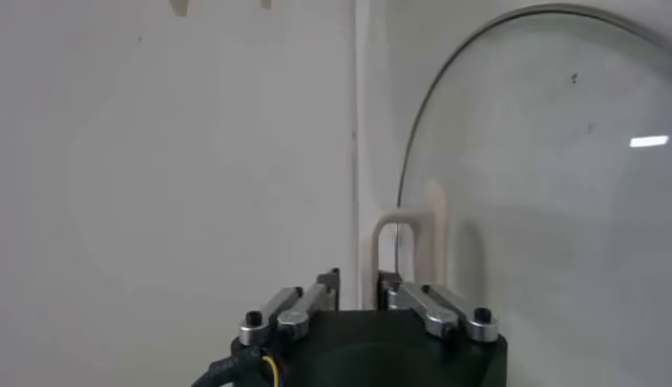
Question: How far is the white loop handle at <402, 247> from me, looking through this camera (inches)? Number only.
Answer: 13.8

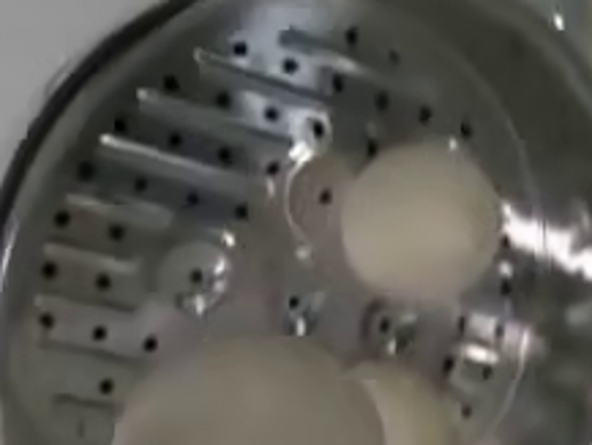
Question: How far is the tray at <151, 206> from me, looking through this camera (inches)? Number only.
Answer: 15.5

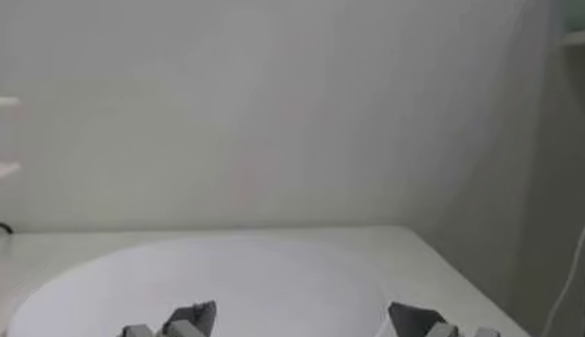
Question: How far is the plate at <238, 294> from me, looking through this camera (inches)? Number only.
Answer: 17.7

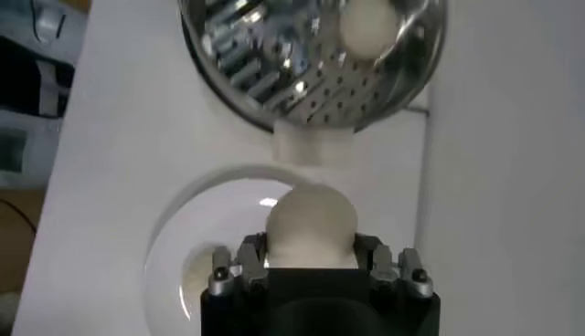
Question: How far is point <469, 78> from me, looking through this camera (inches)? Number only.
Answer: 19.9

